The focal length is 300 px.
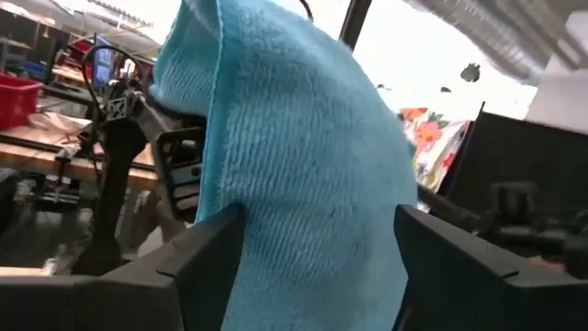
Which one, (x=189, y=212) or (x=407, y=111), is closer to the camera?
(x=189, y=212)

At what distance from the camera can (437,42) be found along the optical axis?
11.249 ft

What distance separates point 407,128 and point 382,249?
2561 millimetres

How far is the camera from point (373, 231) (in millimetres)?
126

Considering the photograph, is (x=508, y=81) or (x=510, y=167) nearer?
(x=510, y=167)

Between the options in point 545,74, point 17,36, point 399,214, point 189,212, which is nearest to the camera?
point 399,214

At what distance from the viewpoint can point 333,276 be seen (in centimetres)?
12.0

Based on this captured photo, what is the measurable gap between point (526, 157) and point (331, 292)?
1.77 metres

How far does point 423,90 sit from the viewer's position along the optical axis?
11.839 ft

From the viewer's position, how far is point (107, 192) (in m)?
0.52

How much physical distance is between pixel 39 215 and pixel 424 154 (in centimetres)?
300.1

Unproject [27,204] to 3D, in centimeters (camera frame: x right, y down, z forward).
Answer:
(-200.5, 27.2, 219.4)

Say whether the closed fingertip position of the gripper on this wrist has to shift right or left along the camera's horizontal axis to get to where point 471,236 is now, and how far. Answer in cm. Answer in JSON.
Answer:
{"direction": "right", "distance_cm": 3.7}

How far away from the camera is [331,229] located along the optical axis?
11.6cm

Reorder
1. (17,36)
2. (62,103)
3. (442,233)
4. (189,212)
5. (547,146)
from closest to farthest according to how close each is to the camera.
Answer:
(442,233)
(189,212)
(547,146)
(62,103)
(17,36)

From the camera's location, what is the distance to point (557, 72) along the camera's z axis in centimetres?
300.2

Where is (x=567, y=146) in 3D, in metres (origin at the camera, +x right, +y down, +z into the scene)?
(1.301, -0.103, 1.412)

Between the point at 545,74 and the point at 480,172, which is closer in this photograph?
the point at 480,172

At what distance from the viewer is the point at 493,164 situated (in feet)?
5.04

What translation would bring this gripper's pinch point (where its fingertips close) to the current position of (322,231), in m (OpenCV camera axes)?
(0.000, 0.005, 0.006)

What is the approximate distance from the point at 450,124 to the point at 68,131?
2478mm

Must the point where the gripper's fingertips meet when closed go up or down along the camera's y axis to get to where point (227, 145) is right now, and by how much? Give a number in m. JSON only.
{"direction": "up", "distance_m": 0.027}

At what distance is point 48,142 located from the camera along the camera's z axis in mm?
1479

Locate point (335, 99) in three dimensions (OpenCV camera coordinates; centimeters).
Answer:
(1.6, -2.8, 12.0)

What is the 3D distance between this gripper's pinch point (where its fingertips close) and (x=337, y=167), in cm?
2.2

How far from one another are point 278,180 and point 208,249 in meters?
0.04
